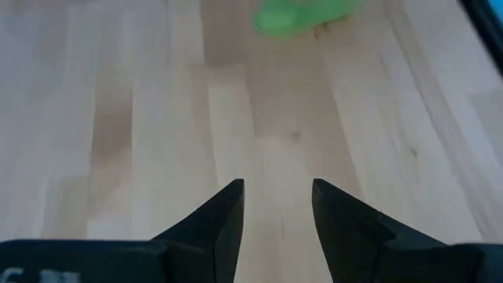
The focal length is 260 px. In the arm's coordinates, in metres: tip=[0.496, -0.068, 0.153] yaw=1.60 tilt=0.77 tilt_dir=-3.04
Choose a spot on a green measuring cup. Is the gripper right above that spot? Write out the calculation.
Green measuring cup: at (285, 16)
Going straight down, the gripper lands at: (276, 226)
Error right in the picture ~ 0.021 m
Error up in the picture ~ 0.246 m
Picture right, in the arm's axes = (cos(yaw), sin(yaw)) = (cos(1.60), sin(1.60)) = (-0.029, 1.000)
Picture up, in the arm's axes = (-sin(yaw), cos(yaw)) = (-1.000, -0.029)
Move = error right * picture right + error up * picture up = 0.021 * (-0.029, 1.000) + 0.246 * (-1.000, -0.029) = (-0.247, 0.014) m
New position = tip + move = (0.496, -0.068) + (-0.247, 0.014) = (0.249, -0.054) m
Distance to move = sqrt((-0.247)**2 + 0.014**2) = 0.247 m
Lined up (within 0.02 m)? 0.247 >= 0.02, so no
